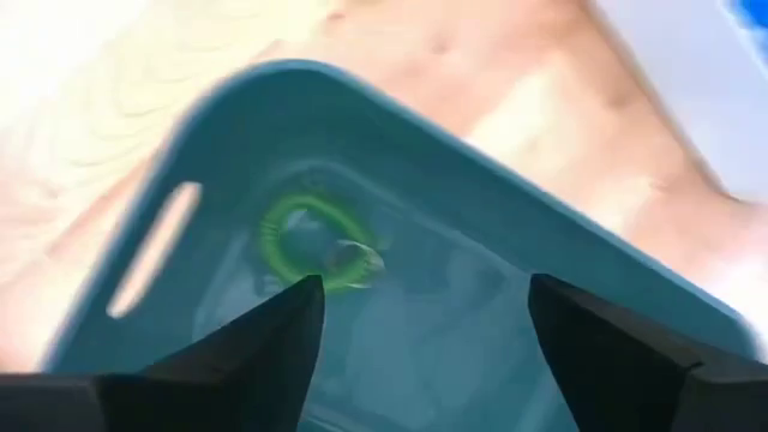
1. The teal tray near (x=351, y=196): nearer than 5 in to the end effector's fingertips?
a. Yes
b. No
a
